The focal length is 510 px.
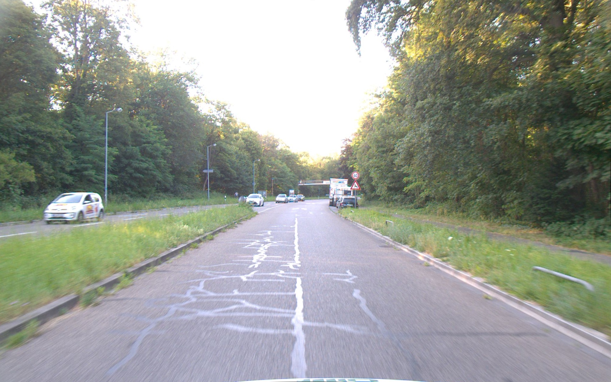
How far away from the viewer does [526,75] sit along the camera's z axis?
1671 cm

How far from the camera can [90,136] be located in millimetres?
46888

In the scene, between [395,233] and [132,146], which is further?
[132,146]

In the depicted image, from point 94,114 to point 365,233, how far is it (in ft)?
129

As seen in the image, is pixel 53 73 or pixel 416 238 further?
pixel 53 73

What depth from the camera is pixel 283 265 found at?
11204 mm

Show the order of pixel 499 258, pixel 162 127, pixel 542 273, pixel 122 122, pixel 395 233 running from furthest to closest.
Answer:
pixel 162 127, pixel 122 122, pixel 395 233, pixel 499 258, pixel 542 273

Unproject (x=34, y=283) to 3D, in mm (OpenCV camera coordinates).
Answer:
(-3616, 1191, 6730)

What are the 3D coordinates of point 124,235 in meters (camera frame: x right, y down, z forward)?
(-4.50, 1.09, 12.45)

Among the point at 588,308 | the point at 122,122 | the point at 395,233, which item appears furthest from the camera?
the point at 122,122

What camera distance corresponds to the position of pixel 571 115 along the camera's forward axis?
53.3 ft

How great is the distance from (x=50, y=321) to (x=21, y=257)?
2.31 m

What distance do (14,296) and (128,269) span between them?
11.0ft

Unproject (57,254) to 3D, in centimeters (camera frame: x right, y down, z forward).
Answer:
(-421, 105, 853)

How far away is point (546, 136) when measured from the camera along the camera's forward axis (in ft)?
55.1

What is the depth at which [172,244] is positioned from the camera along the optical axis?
43.9ft

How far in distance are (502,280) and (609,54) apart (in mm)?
7386

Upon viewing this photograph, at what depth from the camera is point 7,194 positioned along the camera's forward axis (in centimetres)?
3256

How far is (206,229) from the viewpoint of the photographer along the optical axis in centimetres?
1849

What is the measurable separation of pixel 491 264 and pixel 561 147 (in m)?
9.24

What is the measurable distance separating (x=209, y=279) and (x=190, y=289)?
3.60ft

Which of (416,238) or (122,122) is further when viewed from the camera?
(122,122)

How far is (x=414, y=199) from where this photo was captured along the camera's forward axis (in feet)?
169
